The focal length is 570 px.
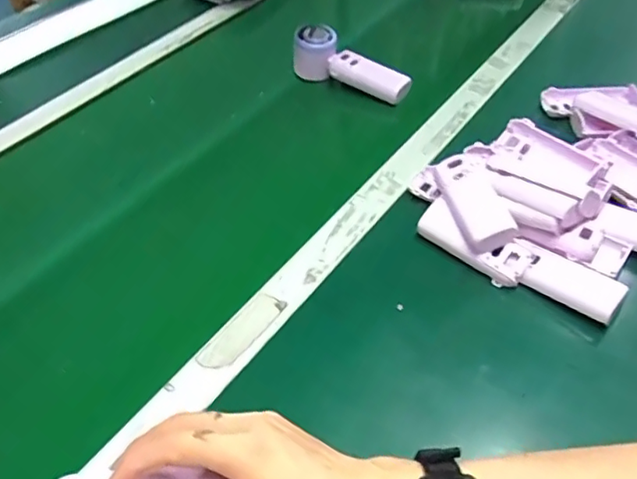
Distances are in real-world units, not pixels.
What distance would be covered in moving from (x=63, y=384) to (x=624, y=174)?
31.14 inches

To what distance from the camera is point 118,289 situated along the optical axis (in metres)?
0.855

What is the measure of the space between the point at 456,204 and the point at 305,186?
10.63 inches

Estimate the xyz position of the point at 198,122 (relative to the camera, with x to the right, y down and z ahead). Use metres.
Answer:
(-0.158, -0.154, 0.756)

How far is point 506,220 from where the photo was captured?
1.650 ft

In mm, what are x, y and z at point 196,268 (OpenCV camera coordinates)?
(-180, 43, 851)

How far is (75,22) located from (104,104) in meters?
0.285

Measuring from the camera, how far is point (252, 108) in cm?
74.9

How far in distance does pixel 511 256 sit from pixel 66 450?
70.2 cm

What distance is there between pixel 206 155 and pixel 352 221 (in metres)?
0.290

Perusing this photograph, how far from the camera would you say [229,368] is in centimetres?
47.3

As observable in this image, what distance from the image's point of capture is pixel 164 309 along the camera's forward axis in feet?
2.858

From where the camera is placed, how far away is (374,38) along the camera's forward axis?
3.927ft

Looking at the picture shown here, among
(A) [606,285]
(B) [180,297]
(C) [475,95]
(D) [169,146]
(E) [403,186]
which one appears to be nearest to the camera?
(A) [606,285]

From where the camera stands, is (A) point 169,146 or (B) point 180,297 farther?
(B) point 180,297

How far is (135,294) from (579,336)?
0.622 meters

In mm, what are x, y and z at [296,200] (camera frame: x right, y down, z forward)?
(-29, -53, 771)

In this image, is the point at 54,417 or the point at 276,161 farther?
the point at 54,417

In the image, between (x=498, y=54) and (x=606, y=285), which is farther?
(x=498, y=54)

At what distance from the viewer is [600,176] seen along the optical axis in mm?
560

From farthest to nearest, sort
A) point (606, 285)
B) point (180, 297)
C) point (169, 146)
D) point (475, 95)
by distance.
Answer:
point (180, 297), point (169, 146), point (475, 95), point (606, 285)

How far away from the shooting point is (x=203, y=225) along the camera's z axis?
82.3 centimetres

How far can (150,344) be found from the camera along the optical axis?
2.881 feet
